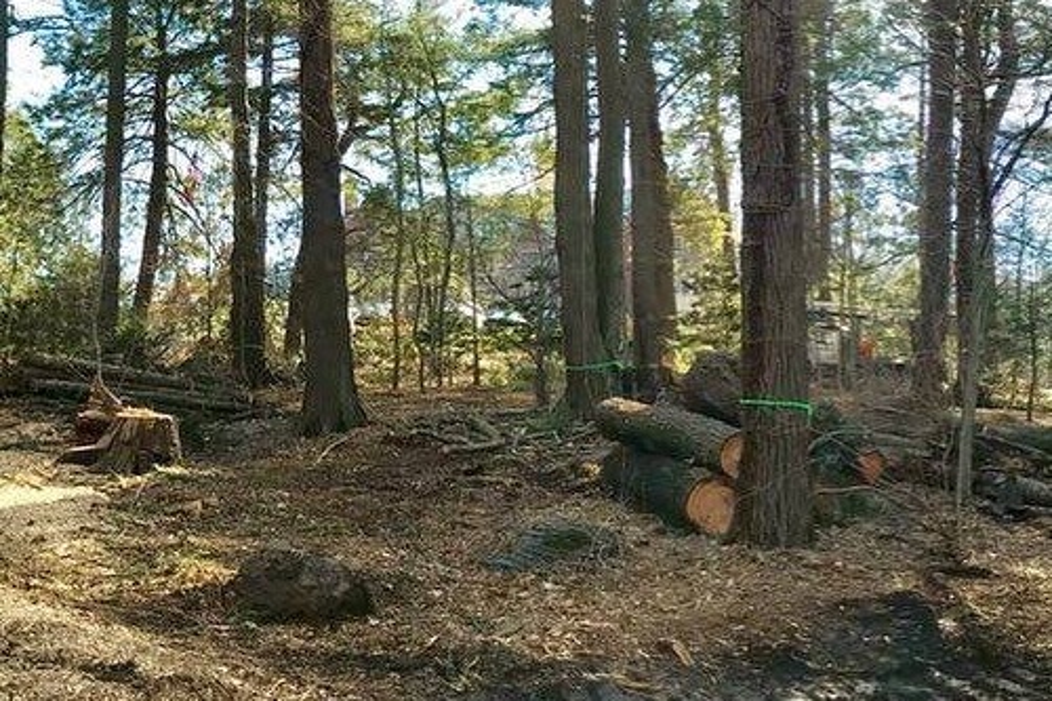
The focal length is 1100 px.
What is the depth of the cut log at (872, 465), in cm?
895.3
